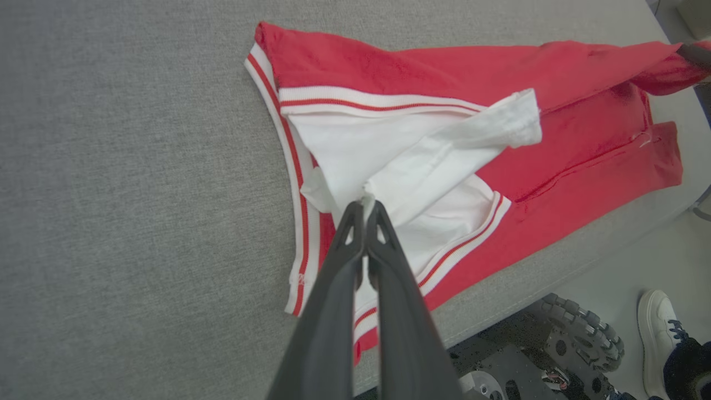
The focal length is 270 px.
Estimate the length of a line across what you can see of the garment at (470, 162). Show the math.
Actual size ≈ 19.7 cm
Edges: (464, 288), (476, 46)
Size in pixels = sqrt((476 - 464)^2 + (288 - 46)^2) = 242 px
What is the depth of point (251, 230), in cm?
16.0
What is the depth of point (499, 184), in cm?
21.7
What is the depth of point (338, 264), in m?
0.074
